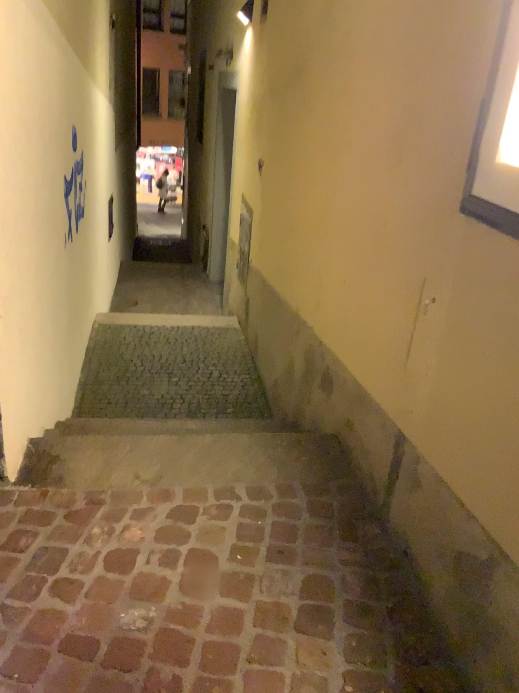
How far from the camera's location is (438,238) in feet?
5.07

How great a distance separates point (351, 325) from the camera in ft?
7.56

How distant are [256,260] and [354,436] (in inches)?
101

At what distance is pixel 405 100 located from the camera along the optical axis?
1780 millimetres

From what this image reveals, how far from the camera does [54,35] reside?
2.78m

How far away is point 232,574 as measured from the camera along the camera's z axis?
1646 millimetres

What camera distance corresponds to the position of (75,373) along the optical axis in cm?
381

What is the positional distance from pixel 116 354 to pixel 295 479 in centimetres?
297

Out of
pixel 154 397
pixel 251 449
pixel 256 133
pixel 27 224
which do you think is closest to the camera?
pixel 27 224

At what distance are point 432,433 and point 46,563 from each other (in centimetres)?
114

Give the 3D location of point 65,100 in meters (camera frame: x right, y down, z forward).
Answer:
(-1.06, -1.31, 3.15)

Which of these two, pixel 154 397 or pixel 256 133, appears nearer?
pixel 154 397

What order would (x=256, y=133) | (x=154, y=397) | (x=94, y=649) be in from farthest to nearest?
1. (x=256, y=133)
2. (x=154, y=397)
3. (x=94, y=649)

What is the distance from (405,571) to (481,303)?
0.86 meters

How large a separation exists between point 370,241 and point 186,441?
3.62ft

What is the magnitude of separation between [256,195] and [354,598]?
143 inches

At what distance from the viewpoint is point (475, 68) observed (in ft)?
4.38

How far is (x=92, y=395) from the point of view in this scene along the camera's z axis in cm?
396

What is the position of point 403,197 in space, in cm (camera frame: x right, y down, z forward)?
(45, -44, 180)

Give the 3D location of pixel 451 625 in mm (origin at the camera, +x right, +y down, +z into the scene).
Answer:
(480, 711, 1424)

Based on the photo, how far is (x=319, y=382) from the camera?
275 cm

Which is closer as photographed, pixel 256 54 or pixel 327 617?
pixel 327 617

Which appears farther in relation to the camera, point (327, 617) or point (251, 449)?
point (251, 449)
